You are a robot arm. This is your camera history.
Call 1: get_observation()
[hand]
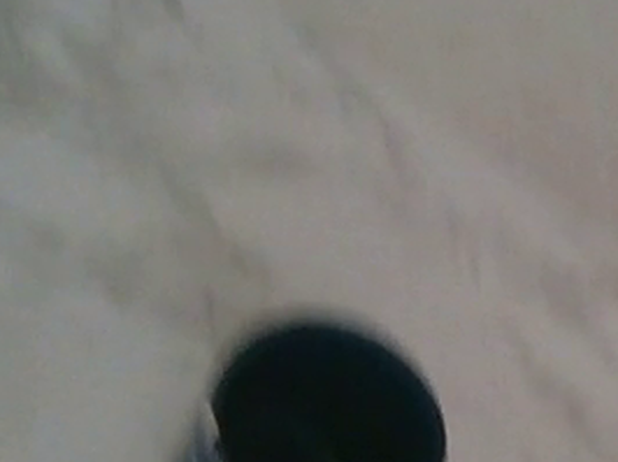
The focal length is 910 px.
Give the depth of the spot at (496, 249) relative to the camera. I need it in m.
0.526

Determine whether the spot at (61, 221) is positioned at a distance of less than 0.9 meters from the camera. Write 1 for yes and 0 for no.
1

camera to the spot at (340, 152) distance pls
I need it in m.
0.524

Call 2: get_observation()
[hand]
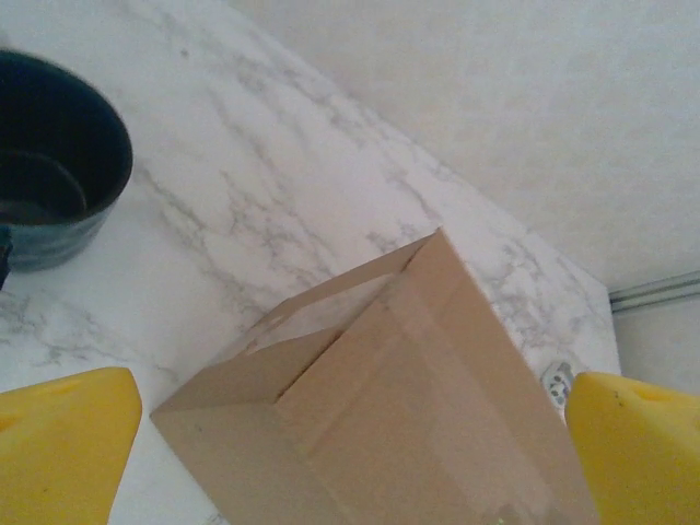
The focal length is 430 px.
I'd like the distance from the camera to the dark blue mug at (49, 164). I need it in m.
0.262

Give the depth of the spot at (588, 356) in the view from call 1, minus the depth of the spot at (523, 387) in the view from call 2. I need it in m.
0.280

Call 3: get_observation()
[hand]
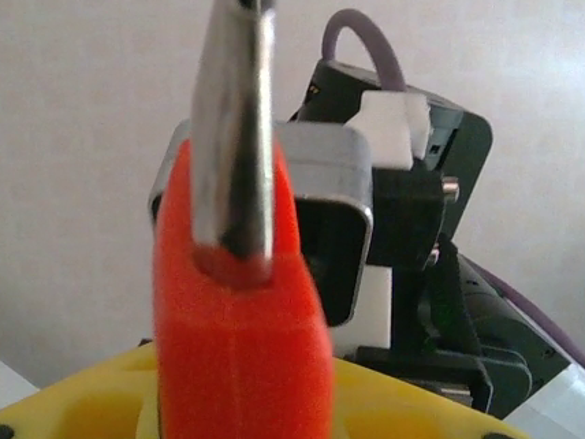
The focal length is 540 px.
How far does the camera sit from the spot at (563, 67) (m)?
0.586

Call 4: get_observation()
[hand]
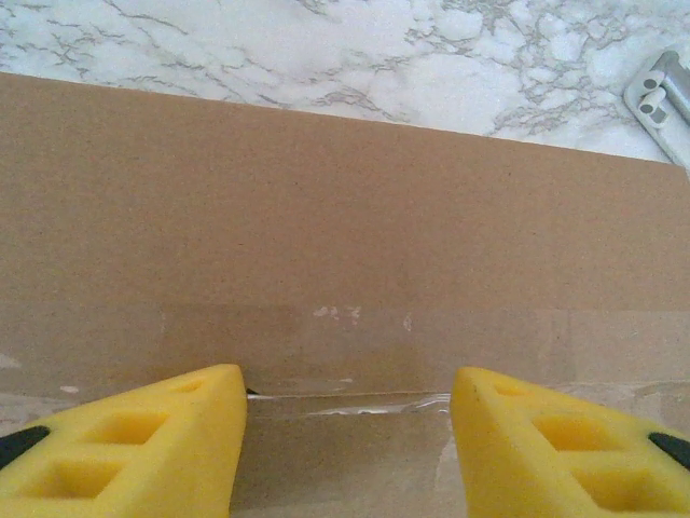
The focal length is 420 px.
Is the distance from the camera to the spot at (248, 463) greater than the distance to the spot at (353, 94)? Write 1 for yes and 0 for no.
0

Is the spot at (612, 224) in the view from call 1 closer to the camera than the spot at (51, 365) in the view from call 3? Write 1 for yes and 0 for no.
1

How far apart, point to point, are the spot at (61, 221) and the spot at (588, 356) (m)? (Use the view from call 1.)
0.287

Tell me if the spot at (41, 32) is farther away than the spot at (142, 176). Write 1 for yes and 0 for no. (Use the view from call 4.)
1

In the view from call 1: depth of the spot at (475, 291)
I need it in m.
0.501

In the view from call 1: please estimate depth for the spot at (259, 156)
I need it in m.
0.501

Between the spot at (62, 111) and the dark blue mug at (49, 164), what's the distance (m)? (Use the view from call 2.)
0.052

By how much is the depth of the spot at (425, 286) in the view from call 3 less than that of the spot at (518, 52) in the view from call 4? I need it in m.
0.106

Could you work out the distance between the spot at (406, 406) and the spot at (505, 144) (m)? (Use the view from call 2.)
0.436

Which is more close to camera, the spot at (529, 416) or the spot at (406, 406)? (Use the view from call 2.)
spot at (406, 406)

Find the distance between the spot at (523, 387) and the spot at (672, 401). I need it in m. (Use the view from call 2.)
0.158

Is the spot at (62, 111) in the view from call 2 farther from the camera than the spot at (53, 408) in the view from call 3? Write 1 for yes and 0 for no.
1

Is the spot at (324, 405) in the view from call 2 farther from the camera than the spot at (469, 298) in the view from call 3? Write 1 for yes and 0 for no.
0

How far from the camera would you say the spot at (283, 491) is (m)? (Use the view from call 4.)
0.086

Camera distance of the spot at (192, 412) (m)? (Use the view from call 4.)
0.070

